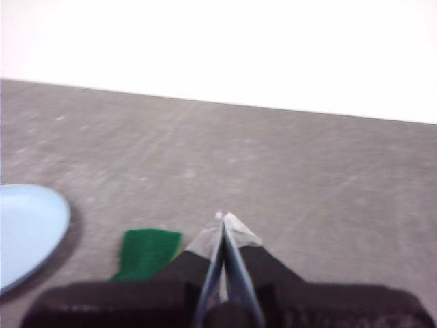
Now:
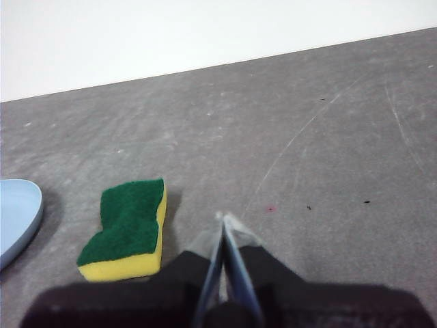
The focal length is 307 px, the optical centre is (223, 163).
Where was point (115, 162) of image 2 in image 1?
[137, 190]
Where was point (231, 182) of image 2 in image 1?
hidden
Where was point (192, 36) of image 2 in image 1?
[231, 74]
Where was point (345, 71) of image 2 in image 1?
[365, 152]
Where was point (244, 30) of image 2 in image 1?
[280, 81]
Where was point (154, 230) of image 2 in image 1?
hidden
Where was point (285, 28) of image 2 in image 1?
[319, 90]
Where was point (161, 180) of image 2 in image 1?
[178, 233]
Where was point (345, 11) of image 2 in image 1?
[379, 90]
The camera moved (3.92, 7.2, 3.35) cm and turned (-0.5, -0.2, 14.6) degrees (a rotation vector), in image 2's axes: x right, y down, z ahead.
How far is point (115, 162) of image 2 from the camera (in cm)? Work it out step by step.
In image 1: (137, 190)
Lens distortion: small
Corrected for the turn = (137, 190) rotated by (0.5, 0.2, -14.6) degrees = (147, 208)
Disparity in y = 208 - 162 = 46 px
Pixels from centre = 208 - 163 = 45 px
Depth = (focal length * move down - pixels from centre * move ahead) / disparity = (307 * 7.2 - 45 * 3.35) / 46 = (2210.4 - 150.75) / 46 = 2059.65 / 46 = 44.8 cm
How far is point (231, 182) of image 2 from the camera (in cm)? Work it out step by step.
In image 1: hidden, so can't triangulate
Depth by eye ~ 35.8 cm
